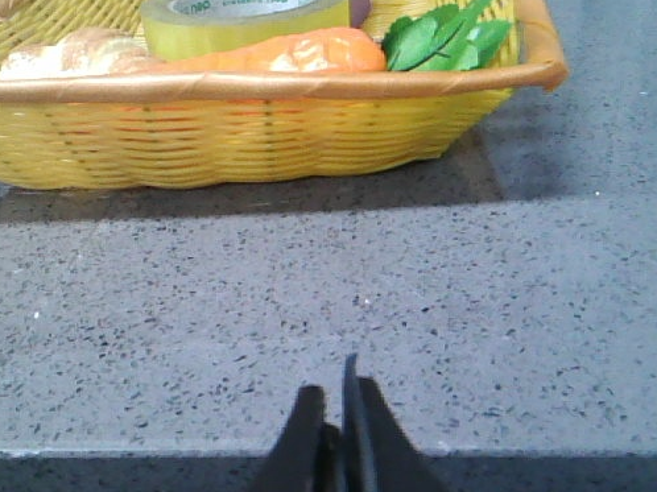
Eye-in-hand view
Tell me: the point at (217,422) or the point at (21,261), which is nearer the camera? the point at (217,422)
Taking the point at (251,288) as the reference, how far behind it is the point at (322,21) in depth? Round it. around 9 cm
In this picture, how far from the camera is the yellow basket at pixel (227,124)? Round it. around 25 cm
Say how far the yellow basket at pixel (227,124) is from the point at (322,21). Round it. around 10 cm
